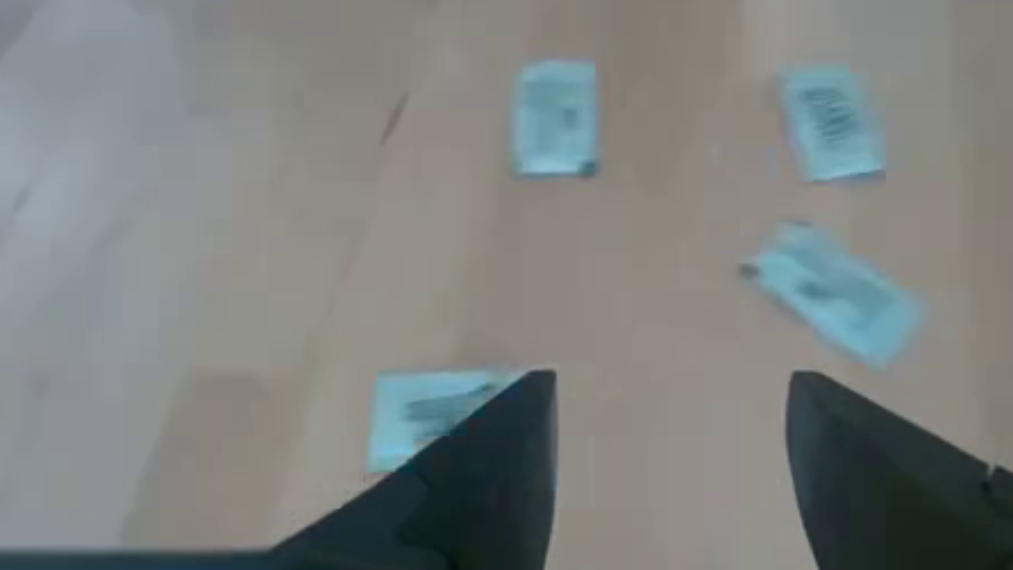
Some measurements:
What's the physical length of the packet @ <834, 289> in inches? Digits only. 2.5
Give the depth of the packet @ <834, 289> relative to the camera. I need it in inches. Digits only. 11.0
